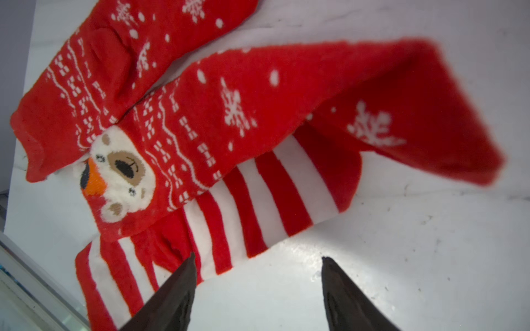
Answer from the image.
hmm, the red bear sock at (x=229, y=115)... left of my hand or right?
The red bear sock at (x=229, y=115)? left.
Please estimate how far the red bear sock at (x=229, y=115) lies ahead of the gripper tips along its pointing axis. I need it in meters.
Close to 0.022 m.
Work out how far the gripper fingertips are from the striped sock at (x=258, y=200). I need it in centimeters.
Around 3.4 cm to the striped sock at (x=258, y=200).
